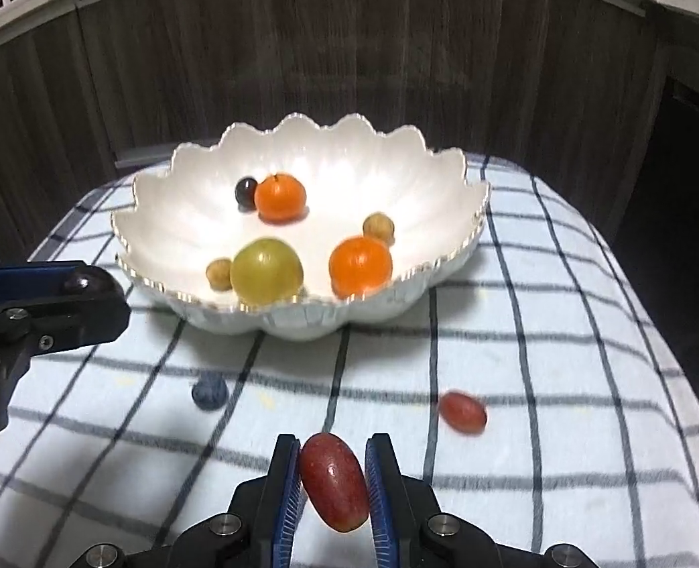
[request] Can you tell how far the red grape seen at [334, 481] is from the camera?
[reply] 9.7 centimeters
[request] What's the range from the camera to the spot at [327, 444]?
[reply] 10.6 centimeters
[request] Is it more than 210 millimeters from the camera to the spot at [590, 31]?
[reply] Yes
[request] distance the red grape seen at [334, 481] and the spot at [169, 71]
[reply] 71.0 centimeters
